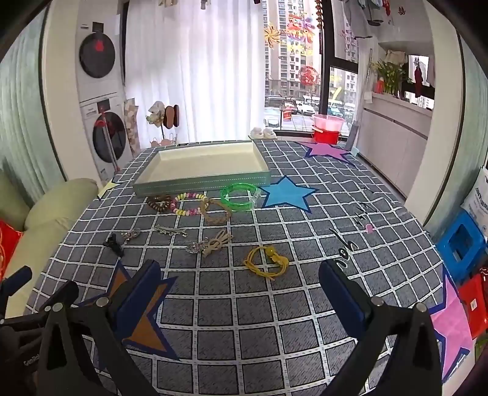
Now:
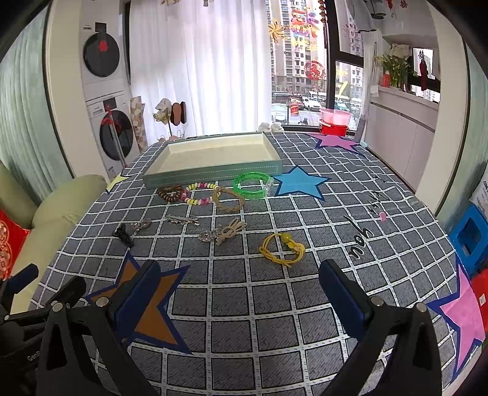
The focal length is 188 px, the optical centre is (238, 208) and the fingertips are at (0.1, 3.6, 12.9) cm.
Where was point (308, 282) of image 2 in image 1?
[290, 295]
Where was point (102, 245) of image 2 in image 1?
[93, 253]
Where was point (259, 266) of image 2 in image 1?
[244, 279]
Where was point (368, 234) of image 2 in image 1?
[353, 246]
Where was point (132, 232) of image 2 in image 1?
[122, 242]
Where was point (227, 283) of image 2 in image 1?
[213, 294]
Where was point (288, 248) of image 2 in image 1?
[272, 262]
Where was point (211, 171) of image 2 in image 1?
[200, 181]
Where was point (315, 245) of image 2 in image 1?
[299, 258]
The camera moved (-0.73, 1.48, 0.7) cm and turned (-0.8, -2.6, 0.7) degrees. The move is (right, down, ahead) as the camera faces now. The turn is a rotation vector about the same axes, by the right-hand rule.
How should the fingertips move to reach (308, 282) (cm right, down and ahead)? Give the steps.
Same point in image 1: (290, 295)
Lens distortion: too large to triangulate
Estimated depth: about 18.7 cm
Right of the camera: about 7.7 cm
Down from the camera: about 8.3 cm
From the fingertips = (right, down, depth) - fingertips = (7.7, 8.3, 18.7) - (0.1, 3.6, 12.9) = (7.6, 4.7, 5.8) cm
Between the fingers? no
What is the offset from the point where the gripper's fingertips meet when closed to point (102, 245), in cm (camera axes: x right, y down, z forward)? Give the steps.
Same point in image 1: (93, 253)
Lens distortion: too large to triangulate
Estimated depth: about 24.6 cm
Right of the camera: about -22.6 cm
Down from the camera: about 6.1 cm
From the fingertips = (right, down, depth) - fingertips = (-22.6, 6.1, 24.6) - (0.1, 3.6, 12.9) = (-22.7, 2.5, 11.7) cm
Between the fingers? no
